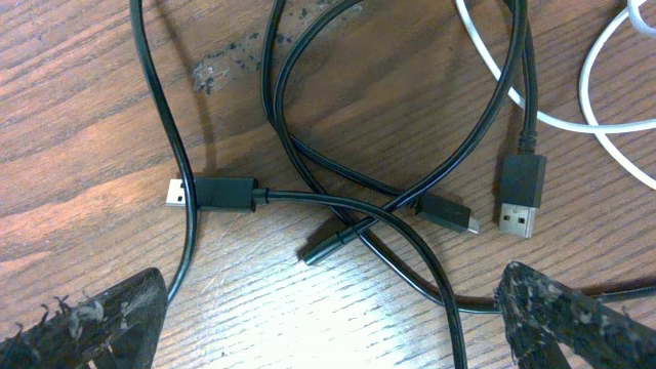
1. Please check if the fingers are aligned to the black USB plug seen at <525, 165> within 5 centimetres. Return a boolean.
false
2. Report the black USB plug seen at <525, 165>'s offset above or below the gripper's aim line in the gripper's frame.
up by 2.2 centimetres
